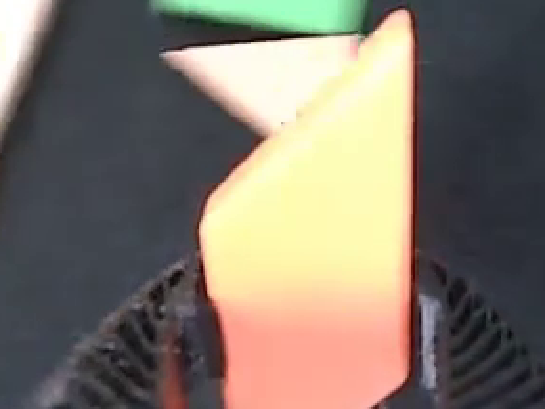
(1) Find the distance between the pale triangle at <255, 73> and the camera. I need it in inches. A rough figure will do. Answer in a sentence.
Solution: The distance from the camera to the pale triangle at <255, 73> is 7 inches.
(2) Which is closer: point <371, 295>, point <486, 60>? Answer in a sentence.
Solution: Weighing point <371, 295> against point <486, 60> for camera distance, the nearer is point <371, 295>.
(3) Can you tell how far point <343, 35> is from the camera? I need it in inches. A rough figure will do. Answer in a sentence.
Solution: From where the picture was taken, point <343, 35> is about 7 inches away.
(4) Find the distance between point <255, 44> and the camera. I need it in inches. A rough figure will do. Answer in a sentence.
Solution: Relative to the camera, point <255, 44> sits at a depth of 7 inches.
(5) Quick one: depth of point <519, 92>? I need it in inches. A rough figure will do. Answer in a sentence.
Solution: The range from the camera to point <519, 92> is 7 inches.
